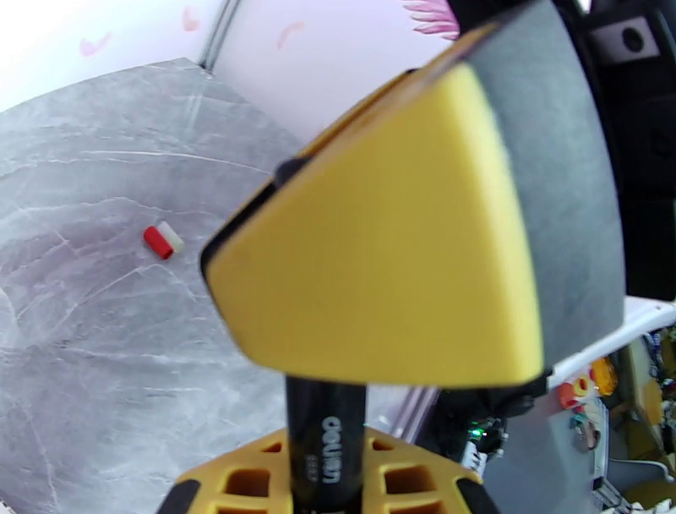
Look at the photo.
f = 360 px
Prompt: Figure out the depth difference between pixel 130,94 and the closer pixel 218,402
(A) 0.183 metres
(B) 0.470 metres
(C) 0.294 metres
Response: (A)

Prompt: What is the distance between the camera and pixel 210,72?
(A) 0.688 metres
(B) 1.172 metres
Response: (A)

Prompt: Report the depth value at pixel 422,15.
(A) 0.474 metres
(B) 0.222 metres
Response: (A)

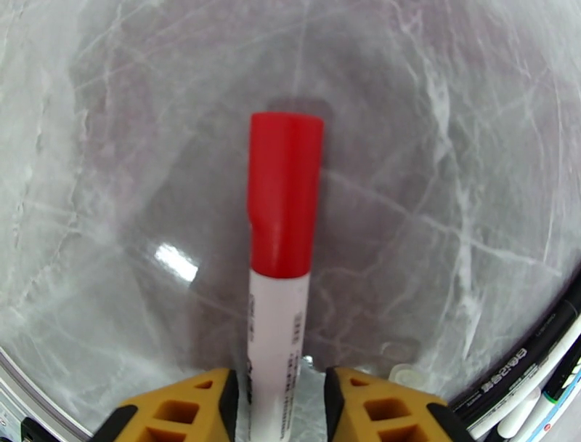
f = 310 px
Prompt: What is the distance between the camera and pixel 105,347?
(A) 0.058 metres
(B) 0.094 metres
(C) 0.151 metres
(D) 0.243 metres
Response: (B)

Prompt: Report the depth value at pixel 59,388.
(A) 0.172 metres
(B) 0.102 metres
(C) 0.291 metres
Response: (B)

